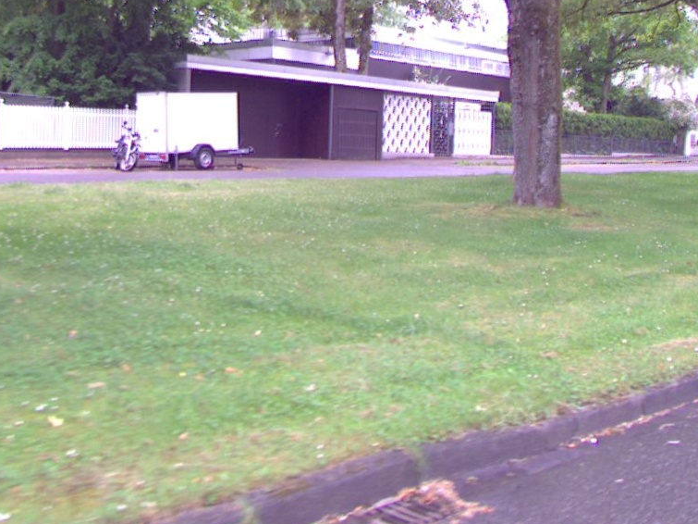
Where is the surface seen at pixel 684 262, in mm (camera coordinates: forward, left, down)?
(10909, -3750, -30)

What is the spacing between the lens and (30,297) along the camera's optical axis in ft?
22.7

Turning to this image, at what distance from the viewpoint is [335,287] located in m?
8.69

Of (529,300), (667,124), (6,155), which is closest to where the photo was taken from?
(529,300)

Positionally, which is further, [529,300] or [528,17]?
[528,17]

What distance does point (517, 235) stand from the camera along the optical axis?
11.9 m

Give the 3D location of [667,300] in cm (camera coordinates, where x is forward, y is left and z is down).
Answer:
(867, -282, 30)

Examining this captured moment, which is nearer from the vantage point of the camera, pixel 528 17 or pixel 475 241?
pixel 475 241

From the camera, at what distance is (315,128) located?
120 ft

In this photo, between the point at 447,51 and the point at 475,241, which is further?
the point at 447,51

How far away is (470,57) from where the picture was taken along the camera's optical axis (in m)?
53.0

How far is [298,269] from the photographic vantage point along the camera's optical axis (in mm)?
9124

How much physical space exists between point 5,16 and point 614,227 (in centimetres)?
2105

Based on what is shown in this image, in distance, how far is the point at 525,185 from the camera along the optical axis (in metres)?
14.3

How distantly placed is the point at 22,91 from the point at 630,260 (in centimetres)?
2125

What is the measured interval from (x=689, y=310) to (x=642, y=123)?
2016 inches

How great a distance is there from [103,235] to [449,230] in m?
4.42

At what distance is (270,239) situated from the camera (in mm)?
10704

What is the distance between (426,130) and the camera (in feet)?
134

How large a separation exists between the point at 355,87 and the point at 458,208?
2382cm

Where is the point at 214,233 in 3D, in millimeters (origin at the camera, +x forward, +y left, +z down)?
(10725, 1580, -320)

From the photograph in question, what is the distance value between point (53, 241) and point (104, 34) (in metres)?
18.8

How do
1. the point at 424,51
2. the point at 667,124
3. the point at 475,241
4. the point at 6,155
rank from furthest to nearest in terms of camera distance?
the point at 667,124 > the point at 424,51 > the point at 6,155 > the point at 475,241
